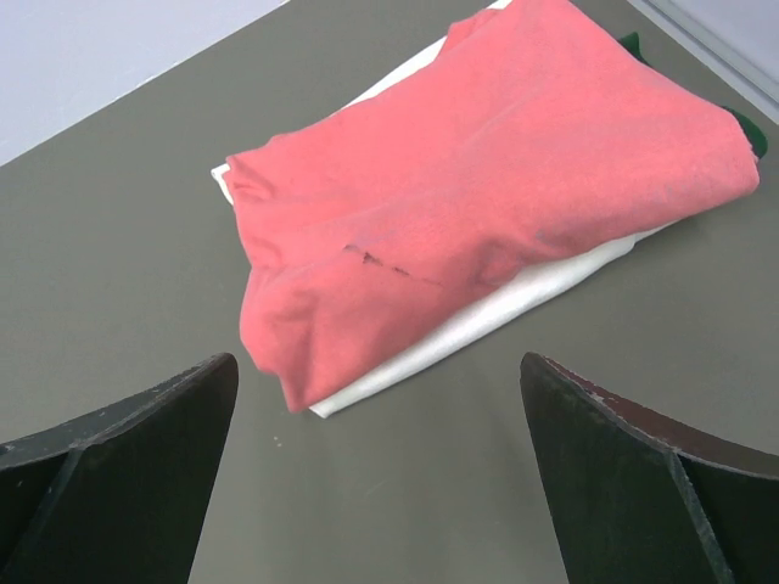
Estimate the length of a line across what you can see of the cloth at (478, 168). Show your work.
Physical span ≈ 24.5 cm
Edges: (250, 279), (664, 78)
Span in pixels = √((664 - 250)² + (279 - 78)²) = 460 px
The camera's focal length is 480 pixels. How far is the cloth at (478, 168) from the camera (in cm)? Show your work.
Distance = focal length × physical span / span in pixels = 480 × 24.5 / 460 = 25.6 cm
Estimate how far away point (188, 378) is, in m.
0.115
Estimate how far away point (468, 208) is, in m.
0.221
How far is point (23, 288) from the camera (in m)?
0.436
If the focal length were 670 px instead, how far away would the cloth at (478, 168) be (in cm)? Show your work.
Distance = focal length × physical span / span in pixels = 670 × 24.5 / 460 = 35.7 cm
